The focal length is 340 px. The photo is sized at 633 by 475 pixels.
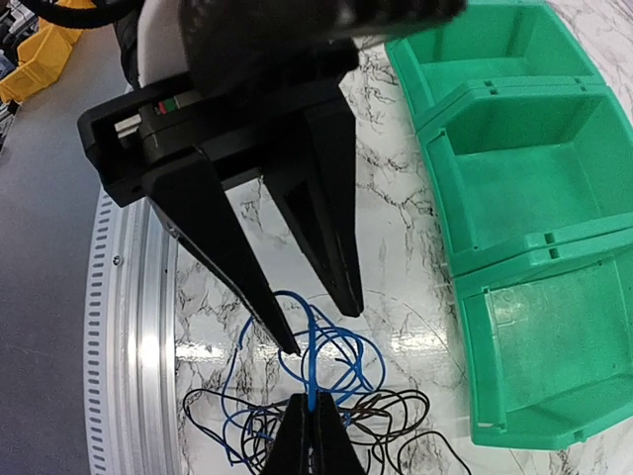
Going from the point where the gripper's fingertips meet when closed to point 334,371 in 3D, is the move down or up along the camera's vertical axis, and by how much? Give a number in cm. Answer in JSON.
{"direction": "down", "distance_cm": 5.3}

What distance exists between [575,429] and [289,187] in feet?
0.682

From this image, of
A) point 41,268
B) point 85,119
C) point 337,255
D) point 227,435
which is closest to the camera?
point 85,119

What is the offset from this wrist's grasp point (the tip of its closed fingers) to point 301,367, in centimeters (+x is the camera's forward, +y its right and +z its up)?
(16.0, -0.7, -5.2)

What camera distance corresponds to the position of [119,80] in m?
0.436

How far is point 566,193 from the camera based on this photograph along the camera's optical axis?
0.247m

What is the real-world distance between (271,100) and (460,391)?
0.238m

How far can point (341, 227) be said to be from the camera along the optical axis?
4.68 inches

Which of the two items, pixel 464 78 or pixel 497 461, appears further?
pixel 464 78

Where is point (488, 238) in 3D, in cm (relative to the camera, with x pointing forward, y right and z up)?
(25.2, 14.6, -0.3)

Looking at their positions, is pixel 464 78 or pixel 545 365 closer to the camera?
pixel 545 365

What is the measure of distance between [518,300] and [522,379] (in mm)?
63

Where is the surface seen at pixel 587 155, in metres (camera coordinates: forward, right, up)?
(0.238, 0.260, 0.073)

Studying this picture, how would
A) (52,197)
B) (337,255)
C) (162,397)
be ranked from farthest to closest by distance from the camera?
(52,197), (162,397), (337,255)

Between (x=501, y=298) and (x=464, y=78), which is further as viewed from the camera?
(x=464, y=78)

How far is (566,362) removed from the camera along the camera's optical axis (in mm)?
207

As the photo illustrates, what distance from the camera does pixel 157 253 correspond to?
317 millimetres

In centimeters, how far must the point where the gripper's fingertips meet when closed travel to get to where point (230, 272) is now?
5.0

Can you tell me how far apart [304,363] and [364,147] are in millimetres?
195

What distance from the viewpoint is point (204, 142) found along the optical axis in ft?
0.309

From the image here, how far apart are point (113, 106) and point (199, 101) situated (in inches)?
1.06

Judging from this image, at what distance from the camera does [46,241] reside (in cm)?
36.5

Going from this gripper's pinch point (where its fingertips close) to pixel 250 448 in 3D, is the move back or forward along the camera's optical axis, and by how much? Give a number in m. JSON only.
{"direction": "back", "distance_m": 0.029}

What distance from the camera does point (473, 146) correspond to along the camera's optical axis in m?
0.266

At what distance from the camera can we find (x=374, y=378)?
241 mm

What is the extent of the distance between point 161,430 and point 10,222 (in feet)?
1.389

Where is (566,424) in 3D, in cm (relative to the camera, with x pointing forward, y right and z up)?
(14.4, 15.8, -11.5)
